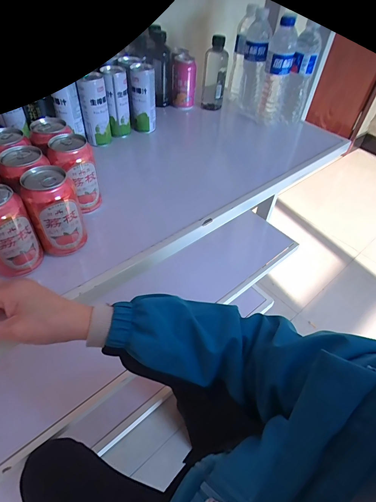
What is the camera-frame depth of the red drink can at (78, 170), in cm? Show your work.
Opposite edges: (55, 136), (100, 206)
Physical size across the view ≈ 13.0 cm
Apparent size = sqrt((100 - 55)^2 + (206 - 136)^2) = 83 px
Focal length ≈ 300 px
Distance from the camera = focal length * physical size / apparent size = 300 * 13.0 / 83 = 47.0 cm
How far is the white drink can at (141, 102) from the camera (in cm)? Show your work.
Opposite edges: (141, 61), (143, 132)
Physical size across the view ≈ 16.1 cm
Apparent size = sqrt((143 - 141)^2 + (132 - 61)^2) = 71 px
Distance from the camera = focal length * physical size / apparent size = 300 * 16.1 / 71 = 68.0 cm
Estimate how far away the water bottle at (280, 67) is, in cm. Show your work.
Opposite edges: (289, 11), (266, 124)
Physical size across the view ≈ 27.7 cm
Apparent size = sqrt((289 - 266)^2 + (124 - 11)^2) = 115 px
Distance from the camera = focal length * physical size / apparent size = 300 * 27.7 / 115 = 72.3 cm
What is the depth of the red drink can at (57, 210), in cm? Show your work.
Opposite edges: (36, 167), (71, 253)
Physical size across the view ≈ 12.6 cm
Apparent size = sqrt((71 - 36)^2 + (253 - 167)^2) = 93 px
Distance from the camera = focal length * physical size / apparent size = 300 * 12.6 / 93 = 40.6 cm
